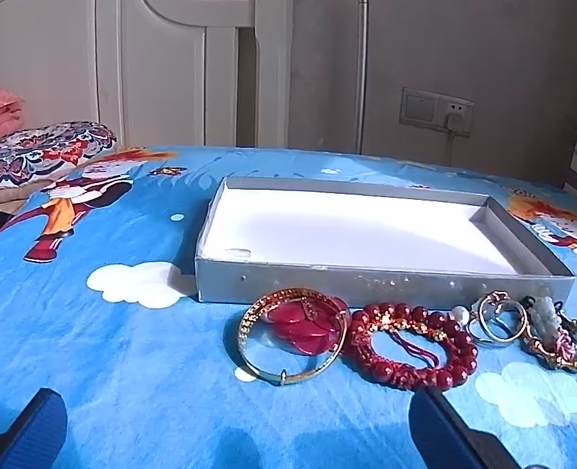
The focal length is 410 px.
Question: Less than 10 cm from the camera: is that where the jade pendant seen at (545, 317) is?
Options: Yes | No
Answer: No

Question: What's the distance to the spot at (405, 373) from the camera position?
Options: 14.1 cm | 21.6 cm
Answer: 21.6 cm

Question: Say how far the spot at (17, 94) is from the spot at (64, 131).
Options: 50.2 cm | 27.1 cm | 14.6 cm | 93.0 cm
Answer: 50.2 cm

Question: how far away is the table seen at (106, 372) from the camera in this shot
Options: 35.4 cm | 20.6 cm
Answer: 20.6 cm

Question: At what distance from the camera does the patterned cushion seen at (39, 160) appear?
Options: 17.1 cm | 26.9 cm | 42.4 cm | 66.8 cm
Answer: 66.8 cm

Question: Say the depth of the empty grey box seen at (280, 280).
Options: 48.2 cm | 26.6 cm
Answer: 26.6 cm

Question: Is the spot at (17, 94) at a shallower depth than the spot at (296, 167)?
Options: Yes | No
Answer: No

Question: is the spot at (534, 441) nearer to camera compared to the spot at (248, 21)
Options: No | Yes
Answer: Yes

